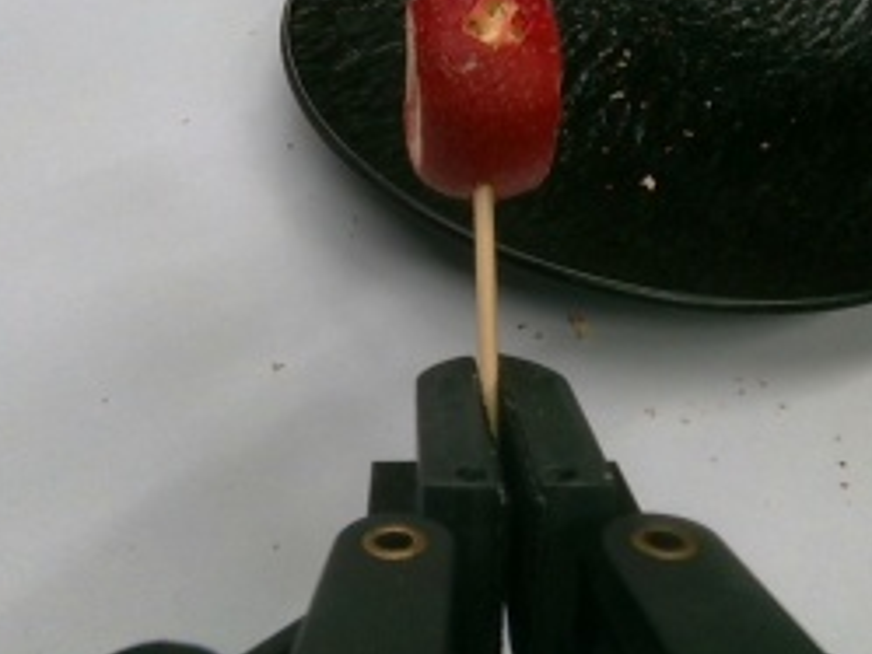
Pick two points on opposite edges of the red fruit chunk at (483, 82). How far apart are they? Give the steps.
Physical span ≈ 2.0 cm
Edges: (408, 80), (559, 85)
Apparent span = √((559 − 408)² + (85 − 80)²) = 151 px
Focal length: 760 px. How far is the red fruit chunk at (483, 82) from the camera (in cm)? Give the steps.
Distance = focal length × physical span / apparent span = 760 × 2.0 / 151 = 10.1 cm
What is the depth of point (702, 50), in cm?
24.1
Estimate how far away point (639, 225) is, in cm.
18.8
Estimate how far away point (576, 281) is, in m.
0.160
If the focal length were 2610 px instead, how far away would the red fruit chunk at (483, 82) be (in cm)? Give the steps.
Distance = focal length × physical span / apparent span = 2610 × 2.0 / 151 = 34.6 cm
